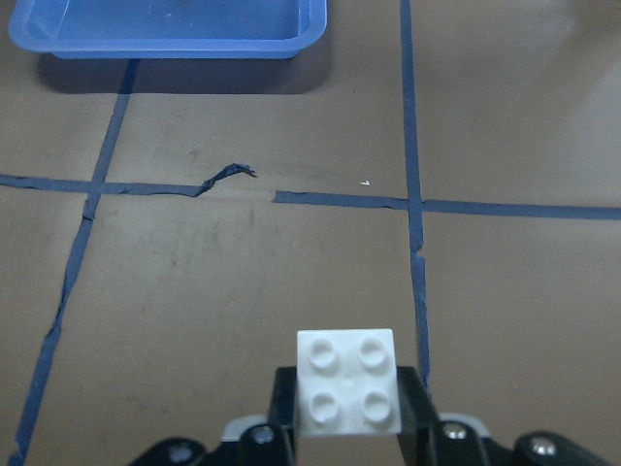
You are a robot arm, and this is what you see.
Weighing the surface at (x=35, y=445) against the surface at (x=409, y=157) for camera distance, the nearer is the surface at (x=35, y=445).
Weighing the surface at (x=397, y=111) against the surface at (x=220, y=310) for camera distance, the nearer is the surface at (x=220, y=310).
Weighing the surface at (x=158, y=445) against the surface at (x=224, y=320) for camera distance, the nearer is the surface at (x=158, y=445).
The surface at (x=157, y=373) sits 0.282 m from the camera.
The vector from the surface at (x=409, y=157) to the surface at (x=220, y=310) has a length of 0.183 m.
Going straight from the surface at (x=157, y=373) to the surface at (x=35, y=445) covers 0.079 m.
